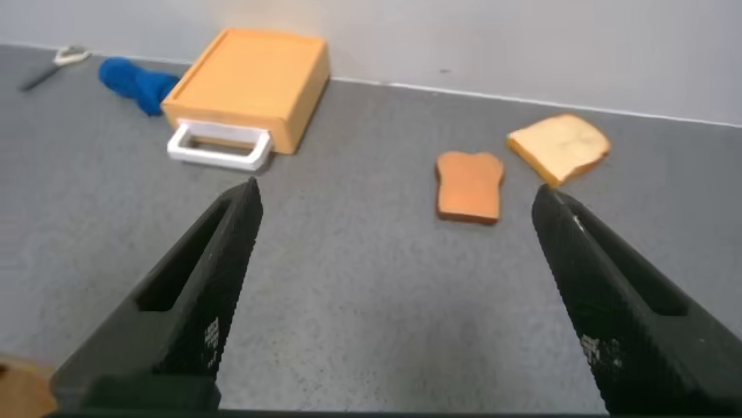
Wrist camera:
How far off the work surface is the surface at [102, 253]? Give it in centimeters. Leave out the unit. 0.0
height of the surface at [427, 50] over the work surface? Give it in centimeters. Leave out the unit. 7.1
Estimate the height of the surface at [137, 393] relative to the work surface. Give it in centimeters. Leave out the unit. 36.4
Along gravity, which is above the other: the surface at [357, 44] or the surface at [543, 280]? surface at [357, 44]
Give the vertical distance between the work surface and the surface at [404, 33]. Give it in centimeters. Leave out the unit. 9.6
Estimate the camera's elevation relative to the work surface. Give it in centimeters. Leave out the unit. 42.7
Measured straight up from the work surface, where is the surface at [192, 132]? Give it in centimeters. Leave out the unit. 3.5
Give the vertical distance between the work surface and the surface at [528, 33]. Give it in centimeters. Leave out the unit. 11.4
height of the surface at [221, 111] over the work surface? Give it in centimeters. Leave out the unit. 7.7
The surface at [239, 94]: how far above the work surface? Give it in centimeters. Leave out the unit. 7.1
